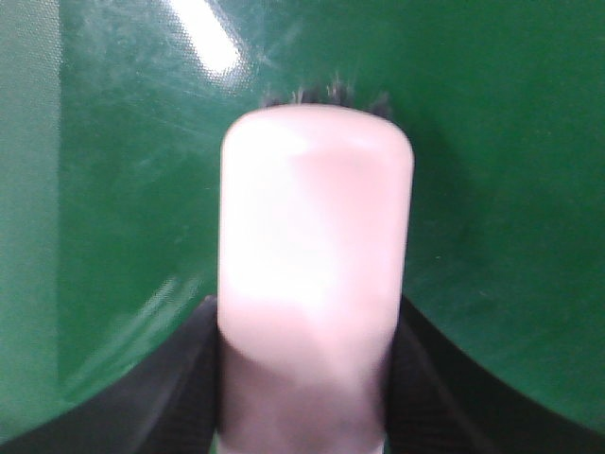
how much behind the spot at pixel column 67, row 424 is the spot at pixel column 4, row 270 The gap is 0.153m.
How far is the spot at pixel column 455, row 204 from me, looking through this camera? Looks like 0.185m.
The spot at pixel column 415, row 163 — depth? The spot at pixel column 415, row 163 sits about 0.181m away.
